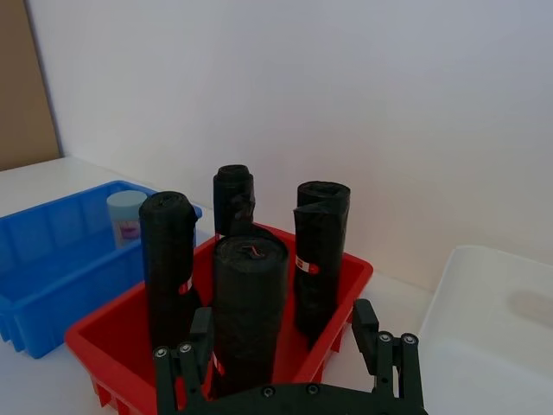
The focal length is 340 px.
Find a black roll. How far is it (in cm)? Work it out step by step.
Position in the image: (168, 215)
Opposite edges: (144, 271), (192, 267)
Span in pixels = √((192 - 144)² + (271 - 267)²) = 48 px
Real span ≈ 3.7 cm
Depth = focal length · real span / span in pixels = 340 · 3.7 / 48 = 26.2 cm
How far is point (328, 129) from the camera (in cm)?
44.0
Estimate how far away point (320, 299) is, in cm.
32.7
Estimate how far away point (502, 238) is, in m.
0.374
